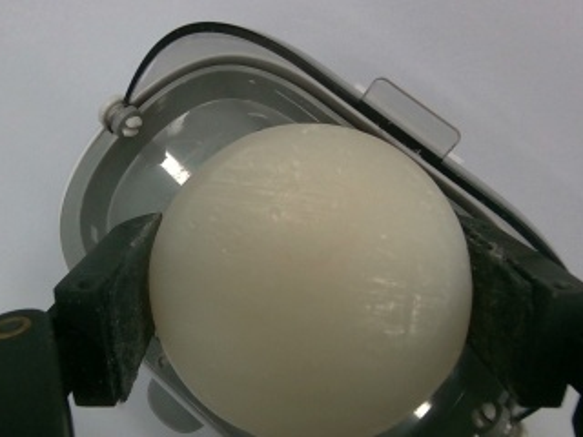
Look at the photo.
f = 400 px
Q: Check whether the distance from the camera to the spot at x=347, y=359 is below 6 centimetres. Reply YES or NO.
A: NO
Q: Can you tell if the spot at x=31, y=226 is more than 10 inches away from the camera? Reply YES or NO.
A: NO
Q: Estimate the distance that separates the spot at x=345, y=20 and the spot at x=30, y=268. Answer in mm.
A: ~159 millimetres
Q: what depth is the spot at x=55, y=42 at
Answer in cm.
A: ~16.3 centimetres
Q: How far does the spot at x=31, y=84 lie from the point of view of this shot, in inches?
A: ~6.4 inches
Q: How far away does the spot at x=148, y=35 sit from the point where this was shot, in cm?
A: ~15.9 centimetres
